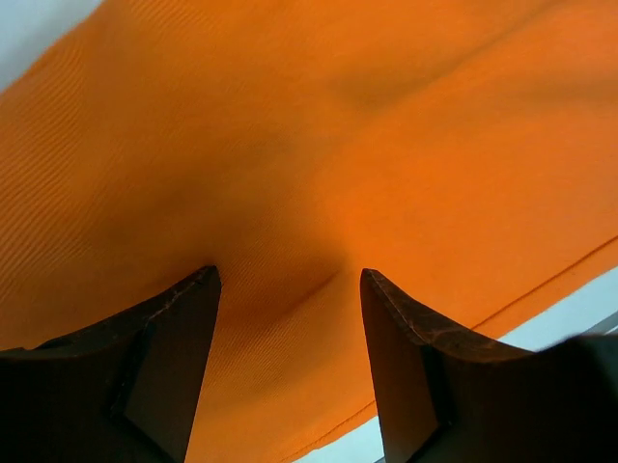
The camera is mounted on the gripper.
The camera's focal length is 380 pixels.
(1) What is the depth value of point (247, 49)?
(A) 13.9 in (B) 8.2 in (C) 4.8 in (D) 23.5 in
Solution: (C) 4.8 in
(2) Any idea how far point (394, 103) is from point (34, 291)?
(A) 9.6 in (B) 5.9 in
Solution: (B) 5.9 in
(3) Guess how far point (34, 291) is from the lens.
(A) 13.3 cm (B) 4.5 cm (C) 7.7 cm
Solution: (A) 13.3 cm
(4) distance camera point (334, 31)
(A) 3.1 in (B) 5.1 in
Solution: (B) 5.1 in
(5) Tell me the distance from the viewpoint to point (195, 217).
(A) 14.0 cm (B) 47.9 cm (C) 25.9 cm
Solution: (A) 14.0 cm
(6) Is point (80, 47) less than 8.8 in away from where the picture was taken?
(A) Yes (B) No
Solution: (A) Yes
